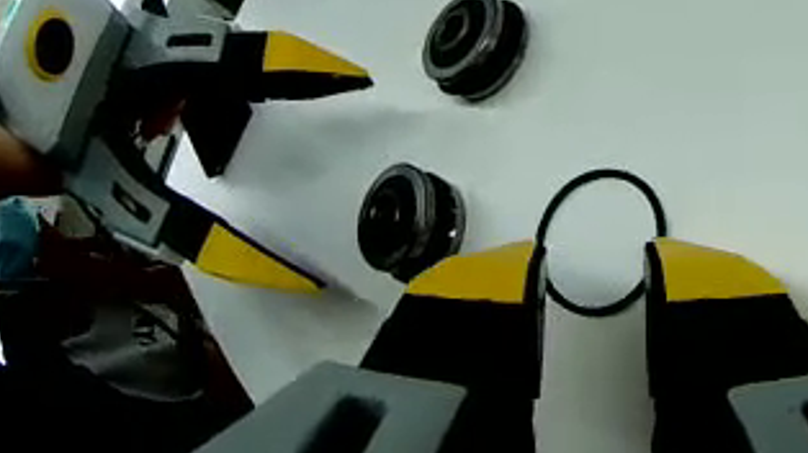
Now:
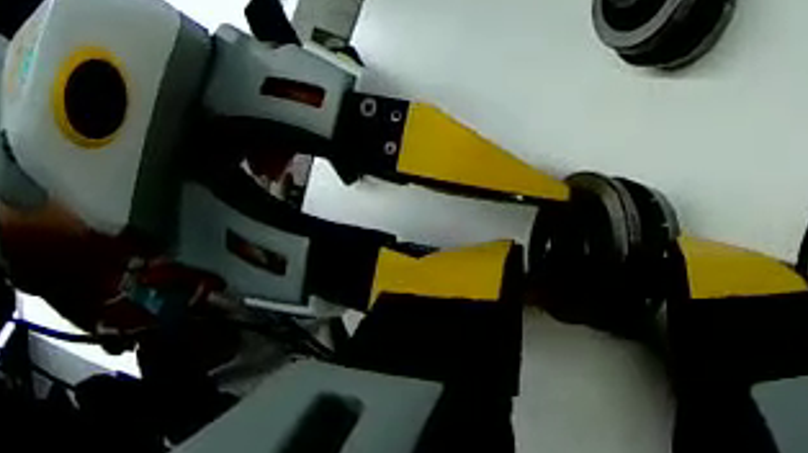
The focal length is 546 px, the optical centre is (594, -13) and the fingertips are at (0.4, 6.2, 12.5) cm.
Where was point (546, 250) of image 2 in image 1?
[370, 216]
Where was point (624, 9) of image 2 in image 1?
[443, 51]
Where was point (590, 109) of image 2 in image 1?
[411, 120]
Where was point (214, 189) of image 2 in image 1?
[111, 146]
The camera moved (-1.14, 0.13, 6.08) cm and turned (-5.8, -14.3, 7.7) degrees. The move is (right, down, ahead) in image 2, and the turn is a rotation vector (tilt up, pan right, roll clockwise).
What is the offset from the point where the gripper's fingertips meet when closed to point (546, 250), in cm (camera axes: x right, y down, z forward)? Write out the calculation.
Same point in image 1: (370, 216)
Lens distortion: too large to triangulate
Depth by eye ≈ 13.4 cm
Right of the camera ≈ -1.3 cm
Down from the camera ≈ 7.1 cm
From the fingertips = (right, down, depth) − fingertips = (-1.3, 7.1, 13.4) − (0.4, 6.2, 12.5) = (-1.7, 0.9, 0.9) cm
Between the fingers? maybe
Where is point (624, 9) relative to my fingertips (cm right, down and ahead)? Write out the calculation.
Same point in image 1: (443, 51)
Lens distortion: too large to triangulate
Depth by eye ≈ 14.9 cm
Right of the camera = (x − centre x) × depth / focal length = (624 − 594) × 14.9 / 546 = 0.8 cm
Down from the camera = (y − centre y) × depth / focal length = (9 − (-13)) × 14.9 / 546 = 0.6 cm
From the fingertips = (right, down, depth) − fingertips = (0.8, 0.6, 14.9) − (0.4, 6.2, 12.5) = (0.4, -5.6, 2.4) cm
Between the fingers? no
